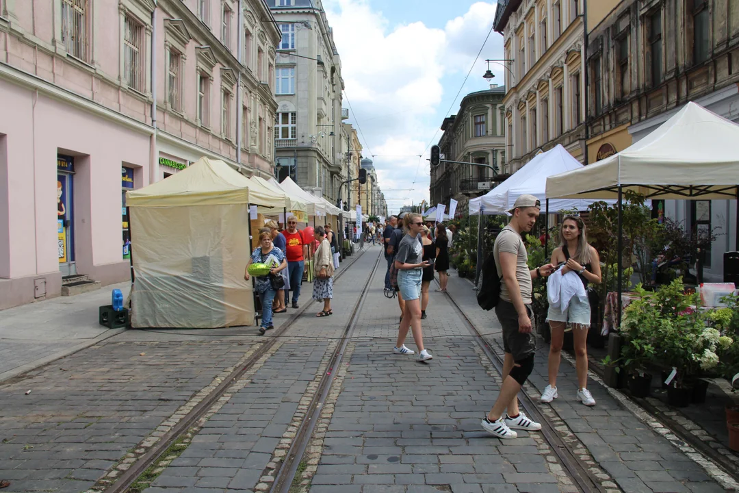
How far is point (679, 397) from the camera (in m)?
4.824
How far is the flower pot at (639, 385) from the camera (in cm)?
511.7
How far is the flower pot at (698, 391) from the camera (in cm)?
490.6
